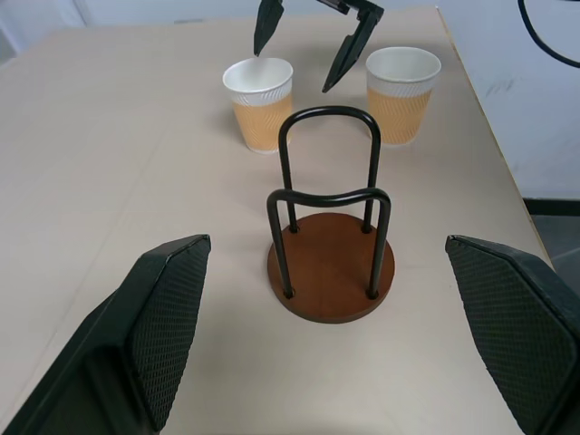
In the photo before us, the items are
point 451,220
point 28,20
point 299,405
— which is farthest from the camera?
point 28,20

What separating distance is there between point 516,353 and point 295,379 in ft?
0.658

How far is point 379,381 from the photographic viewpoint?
24.3 cm

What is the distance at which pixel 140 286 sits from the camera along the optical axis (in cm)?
6.8

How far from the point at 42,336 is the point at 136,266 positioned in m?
0.289

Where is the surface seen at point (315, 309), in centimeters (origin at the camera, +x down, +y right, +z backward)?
(6.8, 2.0, -26.9)

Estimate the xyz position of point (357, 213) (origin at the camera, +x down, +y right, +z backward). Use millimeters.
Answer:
(-5, 64, -338)

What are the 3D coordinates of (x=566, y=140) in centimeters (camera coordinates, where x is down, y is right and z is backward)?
(-19.8, 69.7, -88.6)

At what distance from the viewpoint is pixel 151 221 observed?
36.1 centimetres

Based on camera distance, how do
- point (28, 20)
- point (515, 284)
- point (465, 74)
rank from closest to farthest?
point (515, 284)
point (465, 74)
point (28, 20)

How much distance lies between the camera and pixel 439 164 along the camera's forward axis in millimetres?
373

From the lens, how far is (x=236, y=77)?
0.372 m

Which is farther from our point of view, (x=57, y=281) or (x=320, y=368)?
(x=57, y=281)

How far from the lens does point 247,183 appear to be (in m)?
0.383

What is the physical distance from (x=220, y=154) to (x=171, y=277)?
358 millimetres

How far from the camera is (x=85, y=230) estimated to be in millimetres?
363

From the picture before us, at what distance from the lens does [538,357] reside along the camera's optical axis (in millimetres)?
66

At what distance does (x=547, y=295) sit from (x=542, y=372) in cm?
1.4

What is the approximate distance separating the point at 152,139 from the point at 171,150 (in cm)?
4.2

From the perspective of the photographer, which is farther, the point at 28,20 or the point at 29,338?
the point at 28,20

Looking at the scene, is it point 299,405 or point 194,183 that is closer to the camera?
point 299,405

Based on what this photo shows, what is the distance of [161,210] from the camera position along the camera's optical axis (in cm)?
36.9

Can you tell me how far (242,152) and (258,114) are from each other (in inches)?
2.42
